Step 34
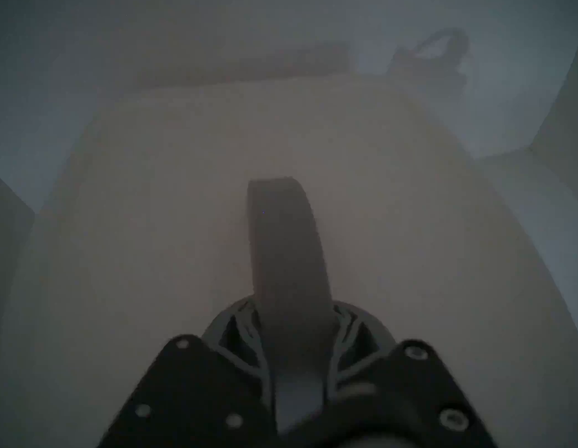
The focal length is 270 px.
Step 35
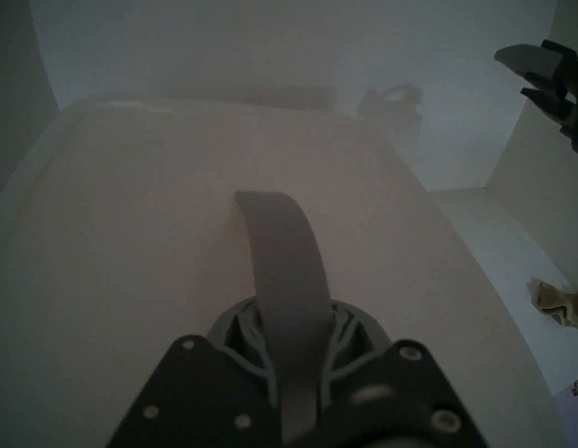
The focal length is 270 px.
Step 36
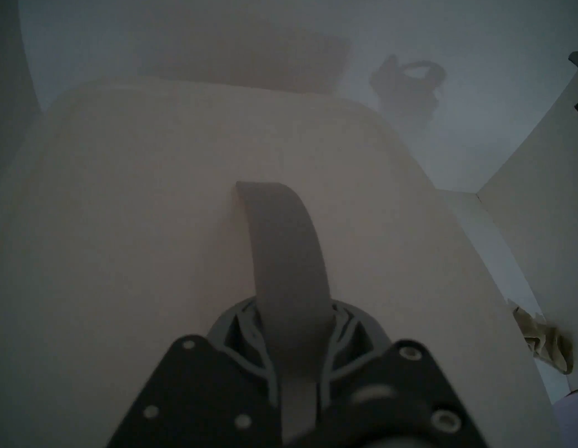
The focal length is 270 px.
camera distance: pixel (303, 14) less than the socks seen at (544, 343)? yes
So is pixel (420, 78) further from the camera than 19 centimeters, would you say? yes
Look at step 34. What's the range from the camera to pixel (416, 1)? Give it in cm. 26.0
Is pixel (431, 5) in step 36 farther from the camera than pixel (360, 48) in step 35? no
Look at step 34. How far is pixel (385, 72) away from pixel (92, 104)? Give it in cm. 35.7
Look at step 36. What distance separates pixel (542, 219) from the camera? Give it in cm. 49.0
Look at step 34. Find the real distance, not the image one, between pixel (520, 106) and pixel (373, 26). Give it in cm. 37.2
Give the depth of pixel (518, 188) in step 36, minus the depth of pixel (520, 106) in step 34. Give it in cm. 12.7
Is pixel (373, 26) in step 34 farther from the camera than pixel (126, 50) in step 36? no
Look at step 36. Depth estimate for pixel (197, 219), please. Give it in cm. 17.1
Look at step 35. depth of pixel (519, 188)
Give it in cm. 58.6
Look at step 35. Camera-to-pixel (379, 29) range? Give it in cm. 40.1
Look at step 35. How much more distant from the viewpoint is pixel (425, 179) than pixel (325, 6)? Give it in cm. 28.1
